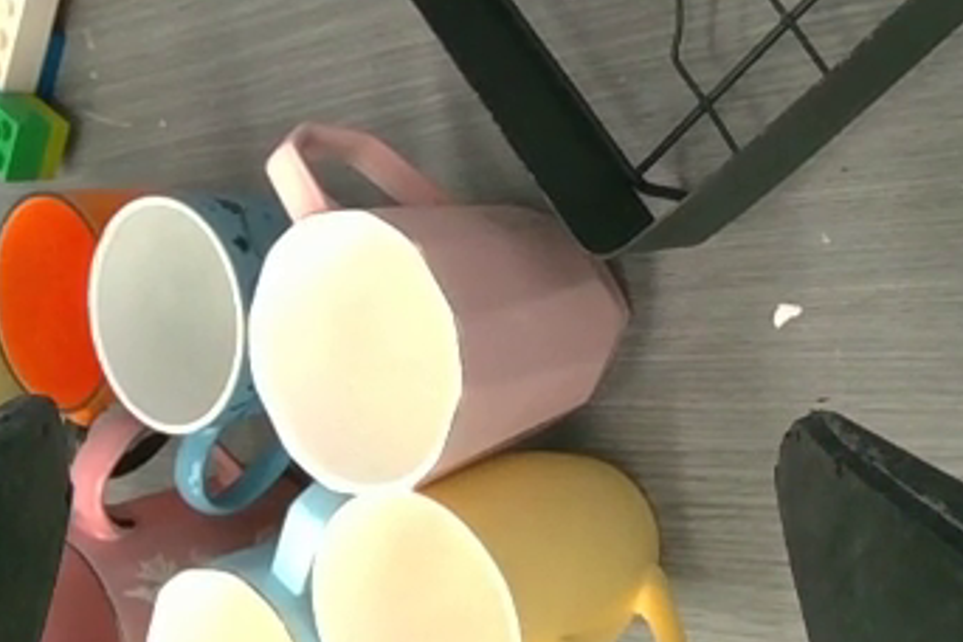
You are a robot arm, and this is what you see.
To line the pink mug at [437, 313] up vertically with the orange mug at [57, 223] in the picture, must the pink mug at [437, 313] slide to the right? Answer: no
Treating the image as a 2D array with row 0 at the bottom, is the orange mug at [57, 223] in a lower-numbered row than the yellow mug at [488, 581]? Answer: no
Would choosing the orange mug at [57, 223] be an error if the request was for whichever of the orange mug at [57, 223] and the yellow mug at [488, 581] is further right in the image? Answer: yes
